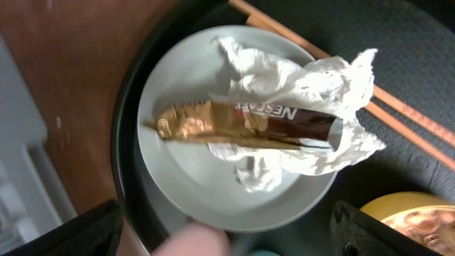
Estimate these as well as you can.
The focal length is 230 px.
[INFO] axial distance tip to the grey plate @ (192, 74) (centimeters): 14
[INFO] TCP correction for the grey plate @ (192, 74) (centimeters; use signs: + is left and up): (+3, +3)
